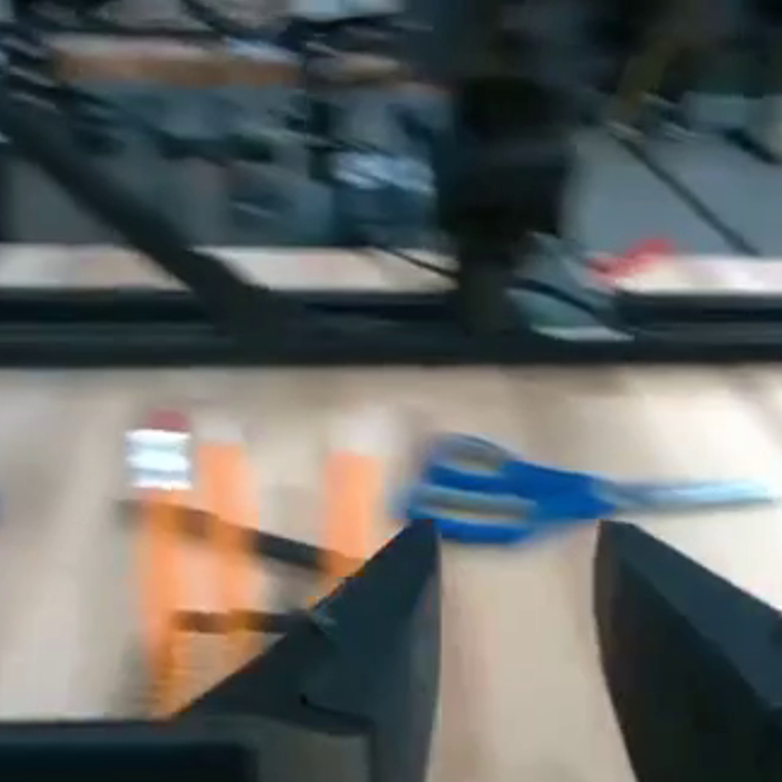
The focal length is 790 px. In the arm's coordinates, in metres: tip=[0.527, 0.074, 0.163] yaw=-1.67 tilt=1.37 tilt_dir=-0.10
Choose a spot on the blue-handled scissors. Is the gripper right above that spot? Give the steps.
Blue-handled scissors: at (491, 495)
Where the gripper would land: below the image
Gap right in the image ≈ 0.006 m
Gap up in the image ≈ 0.217 m
Image right, in the arm's axes = (cos(yaw), sin(yaw)) = (cos(-1.67), sin(-1.67)) = (-0.099, -0.995)
Image up, in the arm's axes = (-sin(yaw), cos(yaw)) = (0.995, -0.099)
Move = gap right × image right + gap up × image up = 0.006 × (-0.099, -0.995) + 0.217 × (0.995, -0.099) = (0.215, -0.027) m
New position = tip + move = (0.527, 0.074) + (0.215, -0.027) = (0.742, 0.047) m
Distance to move = √(0.215² + (-0.027)²) = 0.217 m
Lined up (within 0.02 m)? 0.217 ≥ 0.02, so no
